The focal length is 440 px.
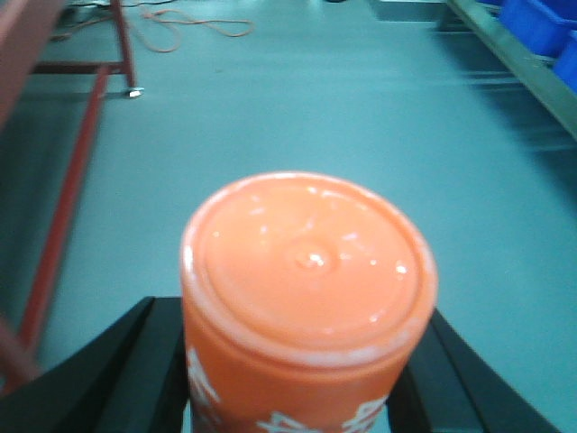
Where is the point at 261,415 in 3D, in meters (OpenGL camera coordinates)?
(-0.004, -0.046, -0.094)

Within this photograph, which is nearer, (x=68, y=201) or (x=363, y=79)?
(x=68, y=201)

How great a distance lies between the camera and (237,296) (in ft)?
0.296

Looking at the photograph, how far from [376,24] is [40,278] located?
7.367 feet

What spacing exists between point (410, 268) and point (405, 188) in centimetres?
164.0

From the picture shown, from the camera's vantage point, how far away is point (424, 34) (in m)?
2.559

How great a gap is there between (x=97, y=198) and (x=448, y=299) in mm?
1205

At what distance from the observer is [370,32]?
8.374 feet

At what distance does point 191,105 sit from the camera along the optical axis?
198.4cm

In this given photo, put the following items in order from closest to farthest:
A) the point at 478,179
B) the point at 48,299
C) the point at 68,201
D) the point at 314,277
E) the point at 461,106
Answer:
the point at 314,277, the point at 48,299, the point at 68,201, the point at 478,179, the point at 461,106

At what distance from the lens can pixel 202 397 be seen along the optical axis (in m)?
0.104

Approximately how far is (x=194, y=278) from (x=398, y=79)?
2.288 m

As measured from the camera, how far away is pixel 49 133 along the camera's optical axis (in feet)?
5.876

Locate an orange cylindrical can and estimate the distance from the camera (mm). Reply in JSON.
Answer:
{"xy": [306, 262], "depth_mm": 98}

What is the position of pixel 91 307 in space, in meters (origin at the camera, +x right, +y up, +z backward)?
(-0.531, -0.315, -1.277)

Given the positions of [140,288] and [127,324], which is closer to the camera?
[127,324]

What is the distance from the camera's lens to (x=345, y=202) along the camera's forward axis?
0.110 metres

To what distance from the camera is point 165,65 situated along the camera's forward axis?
2205 millimetres
